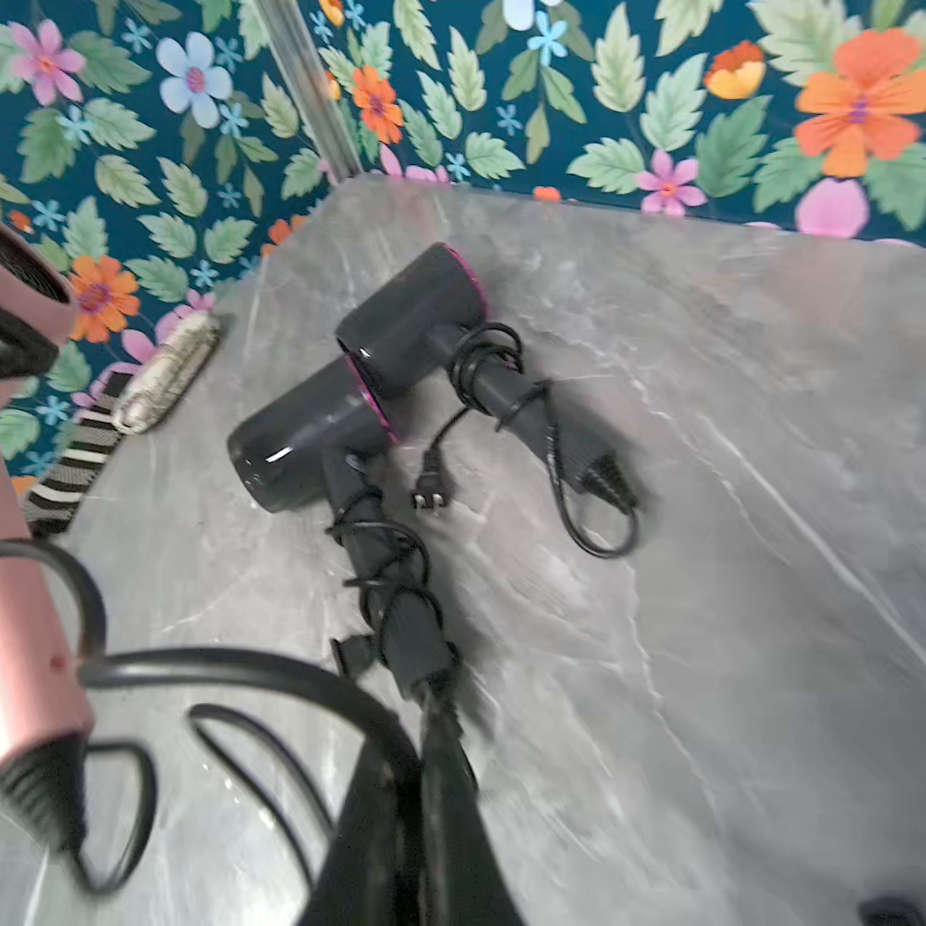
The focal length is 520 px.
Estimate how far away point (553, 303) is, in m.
0.445
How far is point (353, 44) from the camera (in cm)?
59.2
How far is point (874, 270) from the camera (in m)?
0.350
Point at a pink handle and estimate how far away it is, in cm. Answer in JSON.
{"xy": [1, 638], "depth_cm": 17.2}
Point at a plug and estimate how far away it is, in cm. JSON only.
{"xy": [434, 493], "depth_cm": 36.7}
